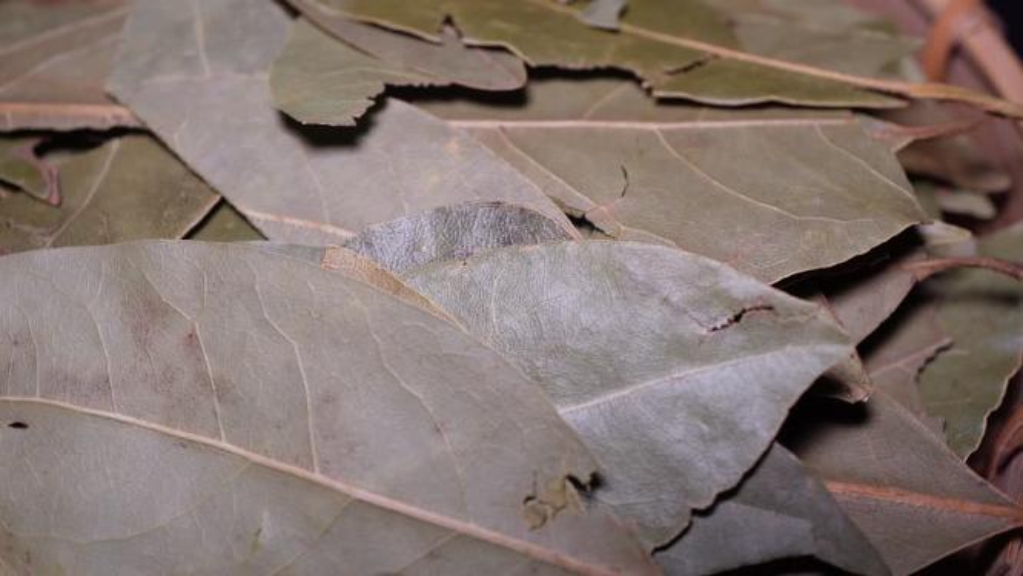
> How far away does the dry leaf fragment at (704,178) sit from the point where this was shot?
0.141 metres
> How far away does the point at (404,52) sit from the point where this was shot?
0.149 metres
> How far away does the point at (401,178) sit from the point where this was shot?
0.141 metres
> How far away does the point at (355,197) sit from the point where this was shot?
0.140 metres
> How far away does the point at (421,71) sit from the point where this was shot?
0.146 metres
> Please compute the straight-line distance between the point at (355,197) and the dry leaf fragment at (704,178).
0.035 metres
